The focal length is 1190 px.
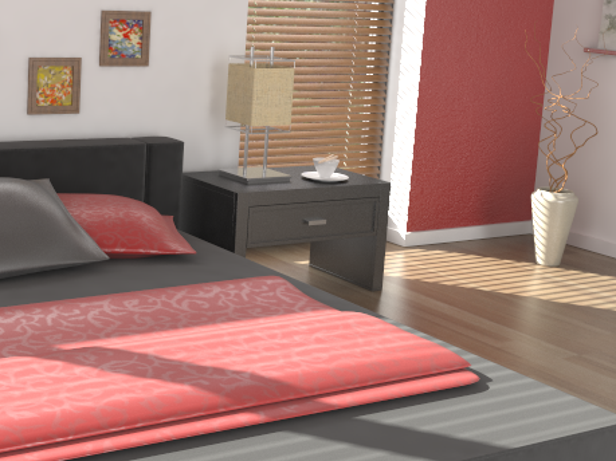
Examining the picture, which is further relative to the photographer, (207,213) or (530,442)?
(207,213)

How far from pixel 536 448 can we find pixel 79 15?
240 cm

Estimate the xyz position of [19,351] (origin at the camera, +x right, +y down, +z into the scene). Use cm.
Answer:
(-64, 27, 260)

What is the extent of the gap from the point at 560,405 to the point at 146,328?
95cm

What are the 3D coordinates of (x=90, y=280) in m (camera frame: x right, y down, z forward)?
(-0.61, 0.14, 3.31)

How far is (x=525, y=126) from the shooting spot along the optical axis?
5742 mm

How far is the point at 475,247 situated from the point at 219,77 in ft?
5.30

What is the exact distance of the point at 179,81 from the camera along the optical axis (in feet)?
14.5

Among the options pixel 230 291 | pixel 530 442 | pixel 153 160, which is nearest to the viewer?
pixel 530 442

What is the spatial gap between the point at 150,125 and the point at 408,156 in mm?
1423

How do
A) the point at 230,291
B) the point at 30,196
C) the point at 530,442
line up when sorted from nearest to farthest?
the point at 530,442 → the point at 230,291 → the point at 30,196

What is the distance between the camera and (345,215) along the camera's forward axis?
176 inches

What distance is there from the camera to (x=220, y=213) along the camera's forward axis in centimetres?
424

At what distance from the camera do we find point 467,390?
2.70m

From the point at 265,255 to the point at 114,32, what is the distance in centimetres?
129

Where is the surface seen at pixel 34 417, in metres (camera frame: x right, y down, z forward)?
(-0.51, 0.35, 2.19)

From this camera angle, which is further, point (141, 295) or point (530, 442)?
point (141, 295)

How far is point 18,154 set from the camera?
3.87 meters

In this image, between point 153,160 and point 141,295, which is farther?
point 153,160

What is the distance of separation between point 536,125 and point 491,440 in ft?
11.7

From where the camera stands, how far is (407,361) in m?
2.72

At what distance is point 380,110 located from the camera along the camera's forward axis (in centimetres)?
541

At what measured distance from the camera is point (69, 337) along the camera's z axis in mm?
2733
